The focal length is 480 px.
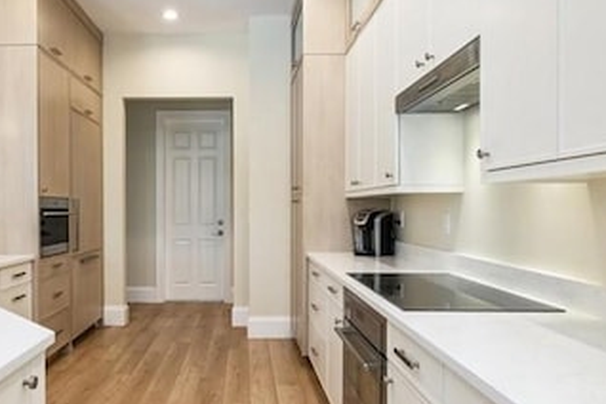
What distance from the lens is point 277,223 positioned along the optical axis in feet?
14.2

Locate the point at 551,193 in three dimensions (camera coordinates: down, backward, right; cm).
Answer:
(-2, -184, 85)

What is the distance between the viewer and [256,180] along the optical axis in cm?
432

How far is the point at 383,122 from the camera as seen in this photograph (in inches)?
108

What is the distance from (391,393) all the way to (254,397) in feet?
5.39

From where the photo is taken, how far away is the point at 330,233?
3640 mm

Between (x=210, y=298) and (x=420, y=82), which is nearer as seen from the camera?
(x=420, y=82)

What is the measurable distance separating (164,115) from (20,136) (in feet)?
9.22

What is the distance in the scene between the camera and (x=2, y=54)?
317 centimetres

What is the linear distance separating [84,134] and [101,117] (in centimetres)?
57

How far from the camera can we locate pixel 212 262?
6.05 metres

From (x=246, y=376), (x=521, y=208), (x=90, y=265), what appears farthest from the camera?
(x=90, y=265)

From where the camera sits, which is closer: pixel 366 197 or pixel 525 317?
pixel 525 317

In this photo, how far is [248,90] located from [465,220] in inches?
111

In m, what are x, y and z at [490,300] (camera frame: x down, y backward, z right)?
(0.36, -1.85, 0.66)

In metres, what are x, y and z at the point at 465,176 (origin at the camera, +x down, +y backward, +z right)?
(-0.12, -2.52, 0.78)

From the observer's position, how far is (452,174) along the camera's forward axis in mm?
2551

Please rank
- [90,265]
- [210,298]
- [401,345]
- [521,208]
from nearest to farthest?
[401,345], [521,208], [90,265], [210,298]

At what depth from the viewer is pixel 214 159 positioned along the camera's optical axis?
20.0 ft

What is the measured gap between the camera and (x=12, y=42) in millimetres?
3178

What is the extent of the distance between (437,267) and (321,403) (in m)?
1.12

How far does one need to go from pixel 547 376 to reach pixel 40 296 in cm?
329

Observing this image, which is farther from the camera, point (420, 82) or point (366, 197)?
point (366, 197)
